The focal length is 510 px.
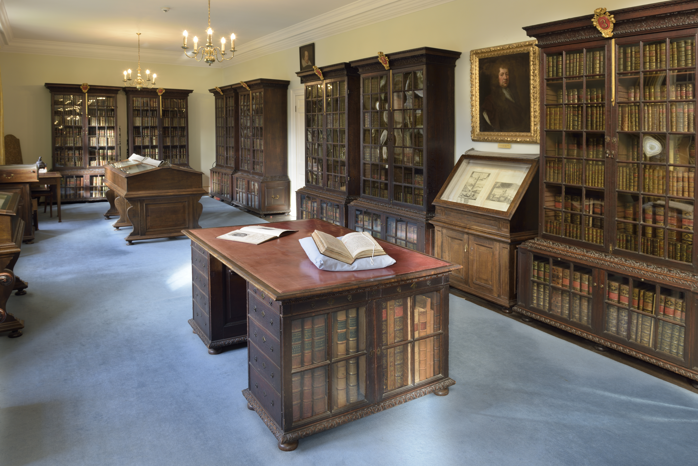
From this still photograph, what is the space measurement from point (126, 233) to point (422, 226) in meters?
5.42

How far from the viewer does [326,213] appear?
26.8 ft

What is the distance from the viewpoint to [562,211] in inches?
177

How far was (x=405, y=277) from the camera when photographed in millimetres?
2998

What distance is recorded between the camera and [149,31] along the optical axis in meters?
10.4

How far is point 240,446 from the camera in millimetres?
2791

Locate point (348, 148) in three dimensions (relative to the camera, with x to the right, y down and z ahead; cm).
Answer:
(-1, -124, 750)

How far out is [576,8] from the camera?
4.80m

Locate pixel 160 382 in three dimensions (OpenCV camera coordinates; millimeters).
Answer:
(-1316, 1044, 3551)

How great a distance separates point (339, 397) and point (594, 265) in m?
2.44

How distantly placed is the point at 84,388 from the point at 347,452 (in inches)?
76.0

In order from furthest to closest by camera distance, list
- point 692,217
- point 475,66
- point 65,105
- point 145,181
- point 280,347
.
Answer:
1. point 65,105
2. point 145,181
3. point 475,66
4. point 692,217
5. point 280,347

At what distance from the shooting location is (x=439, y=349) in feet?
10.9

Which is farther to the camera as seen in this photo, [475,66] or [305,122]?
[305,122]

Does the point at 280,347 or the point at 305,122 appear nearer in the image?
the point at 280,347

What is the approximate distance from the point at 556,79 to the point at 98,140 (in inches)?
447

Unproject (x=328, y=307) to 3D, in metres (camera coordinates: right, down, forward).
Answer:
(-0.11, 0.41, 2.80)

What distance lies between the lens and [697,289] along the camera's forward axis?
3.43m

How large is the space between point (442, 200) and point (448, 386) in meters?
2.65

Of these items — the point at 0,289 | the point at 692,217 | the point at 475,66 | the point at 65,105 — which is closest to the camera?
the point at 692,217

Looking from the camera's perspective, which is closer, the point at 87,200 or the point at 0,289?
the point at 0,289

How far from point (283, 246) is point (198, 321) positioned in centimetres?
127

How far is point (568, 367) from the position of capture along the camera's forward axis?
3.82 m
